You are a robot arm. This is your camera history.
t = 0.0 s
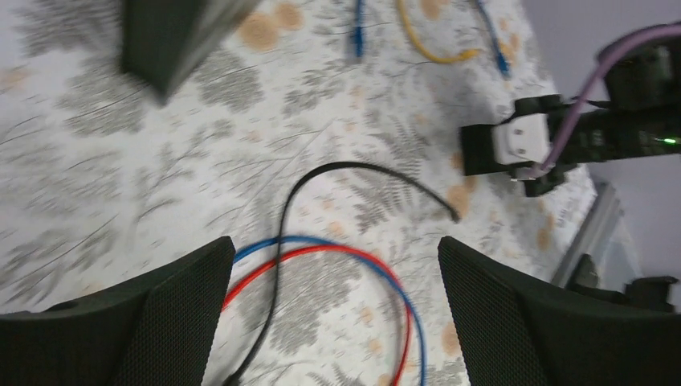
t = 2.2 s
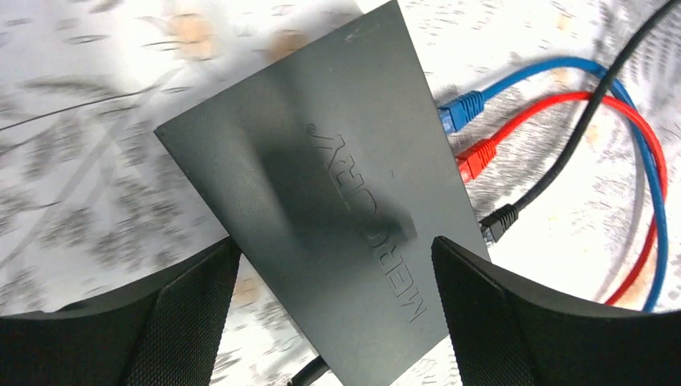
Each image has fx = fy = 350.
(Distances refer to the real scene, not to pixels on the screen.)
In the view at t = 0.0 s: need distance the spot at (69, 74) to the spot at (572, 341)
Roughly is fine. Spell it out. three hundred fourteen millimetres
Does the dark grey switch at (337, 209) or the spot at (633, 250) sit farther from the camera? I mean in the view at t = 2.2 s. the spot at (633, 250)
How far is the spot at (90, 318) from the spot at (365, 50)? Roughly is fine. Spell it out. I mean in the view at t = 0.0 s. three hundred eighty-six millimetres
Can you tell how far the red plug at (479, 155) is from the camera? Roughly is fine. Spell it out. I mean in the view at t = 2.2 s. one hundred seventy-nine millimetres
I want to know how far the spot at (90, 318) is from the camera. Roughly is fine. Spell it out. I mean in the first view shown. sixty-four millimetres
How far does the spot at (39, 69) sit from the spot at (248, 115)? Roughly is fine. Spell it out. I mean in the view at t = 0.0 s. one hundred forty-four millimetres
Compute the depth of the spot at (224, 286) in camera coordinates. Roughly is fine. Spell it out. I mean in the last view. one hundred twenty-eight millimetres
